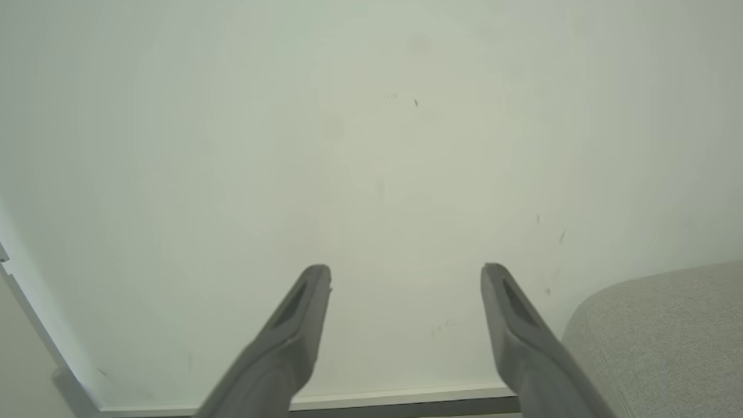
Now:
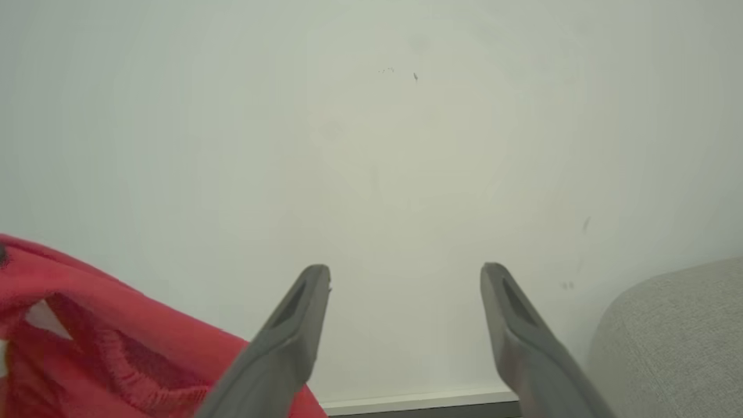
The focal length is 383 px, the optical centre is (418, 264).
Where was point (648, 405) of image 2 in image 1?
[602, 386]
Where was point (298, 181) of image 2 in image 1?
[306, 190]
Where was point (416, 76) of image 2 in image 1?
[415, 103]
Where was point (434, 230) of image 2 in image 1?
[427, 238]
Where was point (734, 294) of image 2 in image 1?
[677, 297]
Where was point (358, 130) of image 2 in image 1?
[363, 147]
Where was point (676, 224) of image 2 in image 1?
[640, 239]
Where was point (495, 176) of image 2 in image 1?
[483, 191]
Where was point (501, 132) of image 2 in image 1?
[488, 154]
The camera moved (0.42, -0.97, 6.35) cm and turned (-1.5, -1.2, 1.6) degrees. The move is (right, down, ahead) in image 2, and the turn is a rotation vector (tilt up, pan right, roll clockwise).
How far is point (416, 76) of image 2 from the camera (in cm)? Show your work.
In image 1: (415, 103)
Lens distortion: small
Corrected for the turn = (415, 103) rotated by (1.5, 1.2, -1.6) degrees = (418, 91)
Shift in y = 91 - 76 = 15 px
Pixels from centre = 91 - 264 = -173 px
Depth = (focal length * move down - pixels from centre * move ahead) / shift = (383 * (-0.97) - (-173) * 6.35) / 15 = (-371.51 - (-1098.55)) / 15 = 727.04 / 15 = 48.5 cm
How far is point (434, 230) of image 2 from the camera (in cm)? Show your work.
In image 1: (427, 238)
Lens distortion: small
Corrected for the turn = (427, 238) rotated by (1.5, 1.2, -1.6) degrees = (434, 228)
Shift in y = 228 - 230 = -2 px, too small to triangulate
Depth: about 56.3 cm
